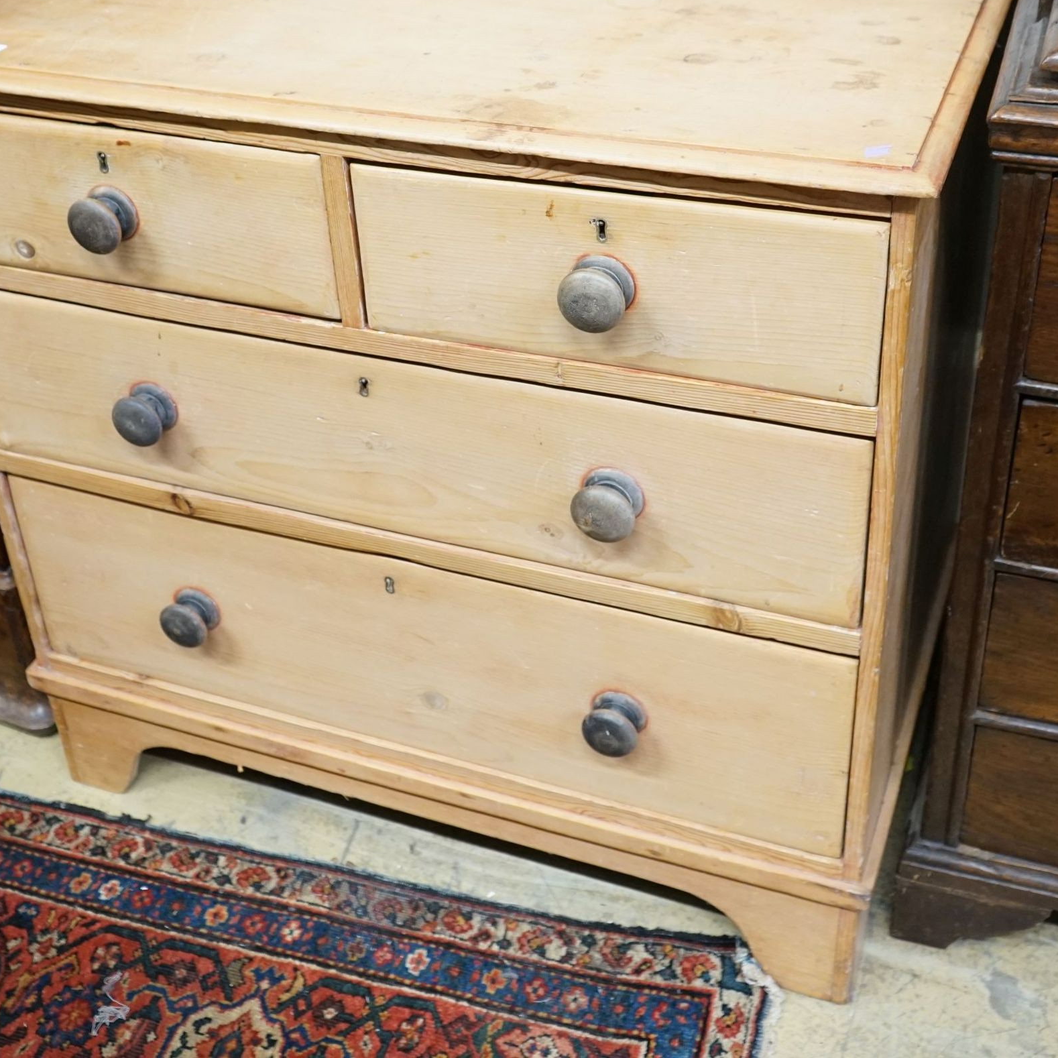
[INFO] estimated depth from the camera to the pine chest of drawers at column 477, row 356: 1.880 m.
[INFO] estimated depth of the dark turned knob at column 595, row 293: 1.762 m.
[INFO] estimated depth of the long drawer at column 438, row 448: 1.951 m.
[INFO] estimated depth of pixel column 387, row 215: 1.843 m.
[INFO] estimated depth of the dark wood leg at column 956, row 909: 2.078 m.
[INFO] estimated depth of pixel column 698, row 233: 1.745 m.
